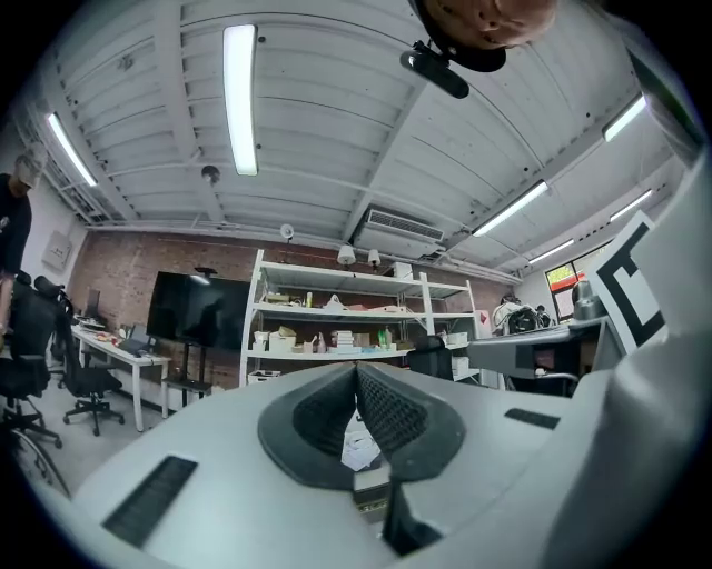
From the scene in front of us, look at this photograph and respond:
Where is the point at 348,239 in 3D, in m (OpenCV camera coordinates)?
(-0.089, -0.699, 2.674)

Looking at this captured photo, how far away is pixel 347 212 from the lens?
2284 millimetres

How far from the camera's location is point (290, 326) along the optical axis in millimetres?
1949

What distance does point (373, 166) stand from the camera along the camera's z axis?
62.19 inches

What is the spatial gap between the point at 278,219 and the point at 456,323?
3.310 m

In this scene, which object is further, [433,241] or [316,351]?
[433,241]

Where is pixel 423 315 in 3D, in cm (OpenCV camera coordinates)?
(82.3, 39.2, 189.4)

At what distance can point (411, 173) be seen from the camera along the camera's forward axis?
165.2 cm

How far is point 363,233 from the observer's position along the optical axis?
88.52 inches

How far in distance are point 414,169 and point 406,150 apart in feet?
0.850

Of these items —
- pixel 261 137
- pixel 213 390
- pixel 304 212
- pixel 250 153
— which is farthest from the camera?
pixel 304 212

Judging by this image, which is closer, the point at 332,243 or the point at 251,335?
the point at 251,335

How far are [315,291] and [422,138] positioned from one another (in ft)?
6.953

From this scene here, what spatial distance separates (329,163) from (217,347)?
218.0 cm

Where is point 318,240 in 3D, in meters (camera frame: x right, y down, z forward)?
(-0.521, -0.615, 2.393)

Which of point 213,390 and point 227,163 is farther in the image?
point 213,390

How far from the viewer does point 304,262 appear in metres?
2.334

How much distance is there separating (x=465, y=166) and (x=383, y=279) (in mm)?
1644

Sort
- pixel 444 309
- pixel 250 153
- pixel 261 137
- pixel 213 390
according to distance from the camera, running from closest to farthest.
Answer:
pixel 250 153
pixel 261 137
pixel 213 390
pixel 444 309

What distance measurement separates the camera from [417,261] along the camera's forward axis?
291.0 centimetres

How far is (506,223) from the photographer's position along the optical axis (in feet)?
7.408

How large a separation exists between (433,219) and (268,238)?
8.101ft

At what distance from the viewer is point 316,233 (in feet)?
8.917
